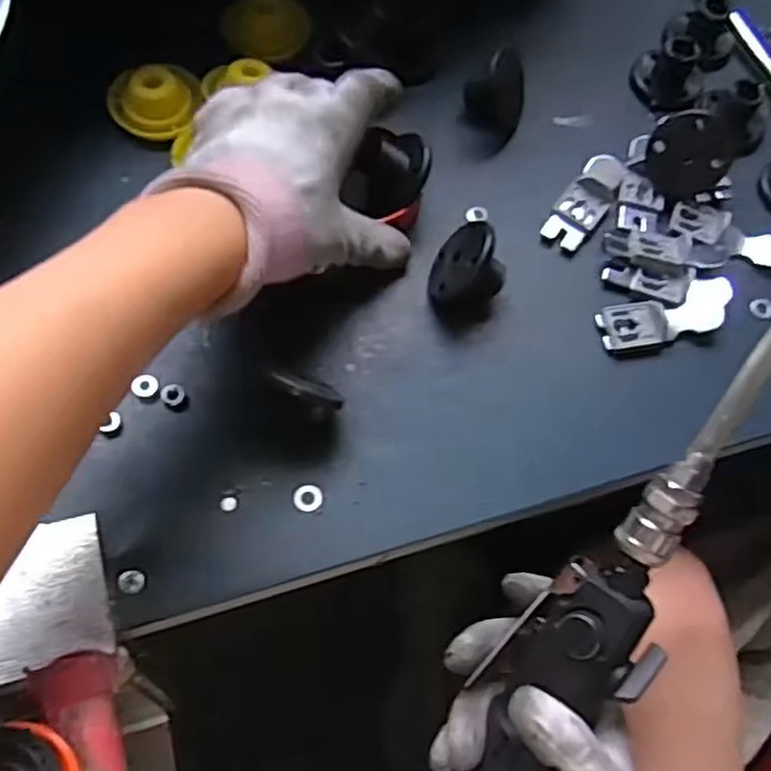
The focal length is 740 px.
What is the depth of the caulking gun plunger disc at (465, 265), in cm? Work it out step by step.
Edges: (467, 220), (466, 320)
True size ≈ 5.0 cm
Size in the image = √((467 - 466)² + (320 - 220)²) = 100 px
Distance from the camera = focal length · true size / size in the image = 740 · 5.0 / 100 = 37.0 cm
